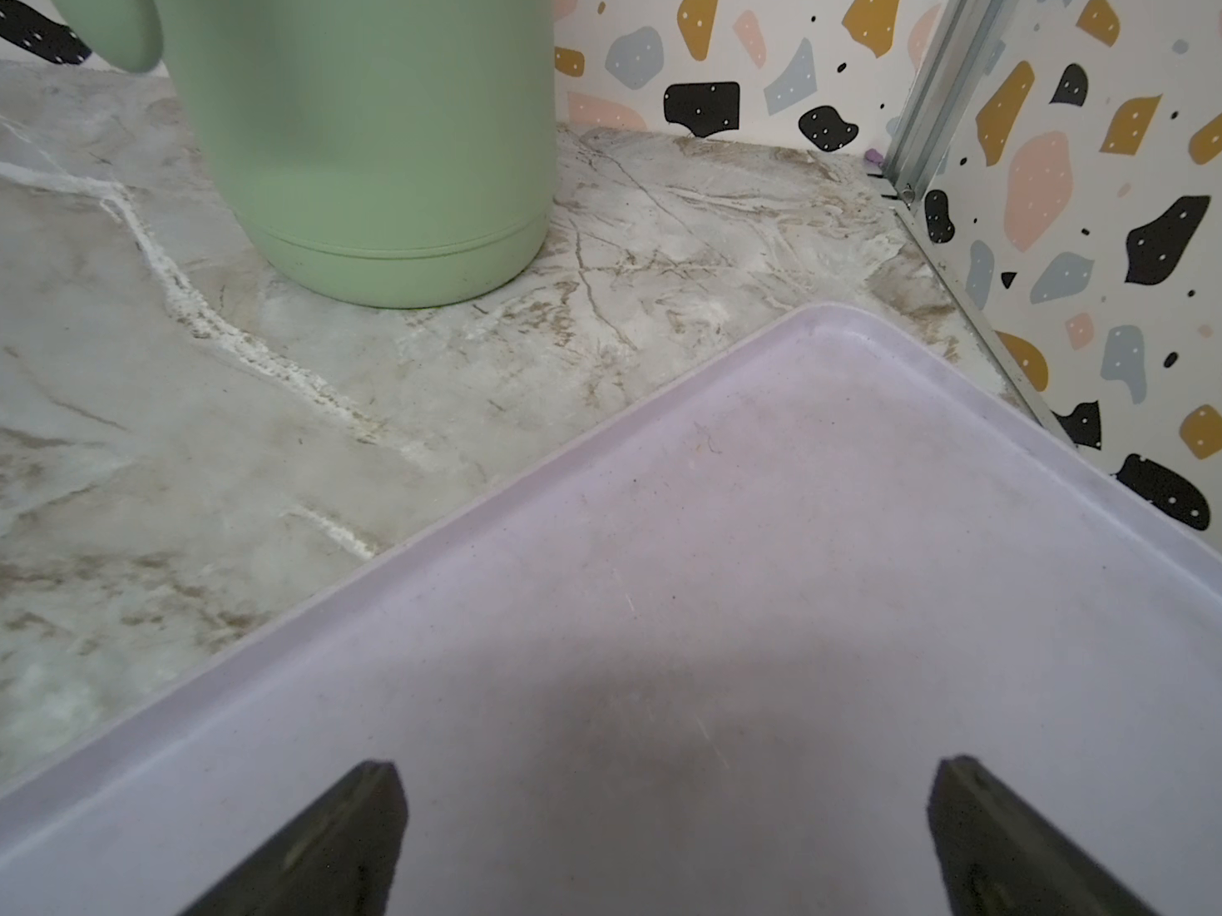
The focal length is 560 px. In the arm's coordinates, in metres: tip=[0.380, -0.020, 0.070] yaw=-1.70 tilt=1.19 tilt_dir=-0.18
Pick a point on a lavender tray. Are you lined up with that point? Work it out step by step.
Lavender tray: at (834, 535)
Going straight down, the gripper lands at: (641, 850)
Offset right in the picture ≈ 0.065 m
Offset up in the picture ≈ 0.093 m
Picture right, in the arm's axes = (cos(yaw), sin(yaw)) = (cos(-1.70), sin(-1.70)) = (-0.129, -0.992)
Picture up, in the arm's axes = (-sin(yaw), cos(yaw)) = (0.992, -0.129)
Move = offset right * picture right + offset up * picture up = 0.065 * (-0.129, -0.992) + 0.093 * (0.992, -0.129) = (0.084, -0.076) m
Goal = tip + move = (0.380, -0.020) + (0.084, -0.076) = (0.464, -0.096) m
Length of the move = sqrt(0.084^2 + (-0.076)^2) = 0.113 m
Lined up (within 0.02 m)? 0.113 >= 0.02, so no
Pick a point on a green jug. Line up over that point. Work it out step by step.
Green jug: at (377, 129)
Going straight down, the gripper lands at: (641, 850)
Offset right in the picture ≈ -0.101 m
Offset up in the picture ≈ 0.166 m
Picture right, in the arm's axes = (cos(yaw), sin(yaw)) = (cos(-1.70), sin(-1.70)) = (-0.129, -0.992)
Picture up, in the arm's axes = (-sin(yaw), cos(yaw)) = (0.992, -0.129)
Move = offset right * picture right + offset up * picture up = -0.101 * (-0.129, -0.992) + 0.166 * (0.992, -0.129) = (0.178, 0.079) m
Goal = tip + move = (0.380, -0.020) + (0.178, 0.079) = (0.558, 0.059) m
Length of the move = sqrt(0.178^2 + 0.079^2) = 0.195 m
Lined up before moving (within 0.02 m)? 0.195 >= 0.02, so no
